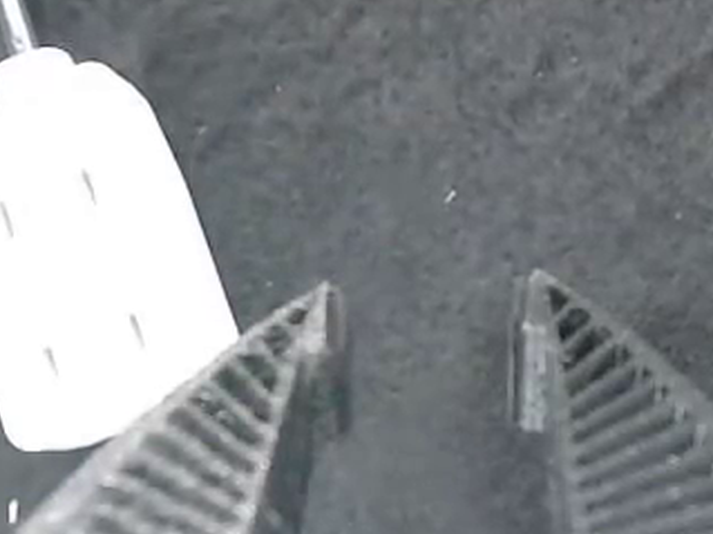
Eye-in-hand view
Q: Could you check if pixel (278,425) is closer to the camera than 200 mm?
A: yes
Q: does pixel (398,260) exceed 90 mm in distance from the camera
A: yes
Q: Need the farther of the outlet socket at (72,246) and pixel (168,436) from the camera.
A: outlet socket at (72,246)
Q: In terms of distance to the camera, which is greater: pixel (711,284) or pixel (559,452)?
A: pixel (711,284)
Q: how far away is pixel (685,430) from the camera in this shot
I need it in millimeters. Number only.
A: 100
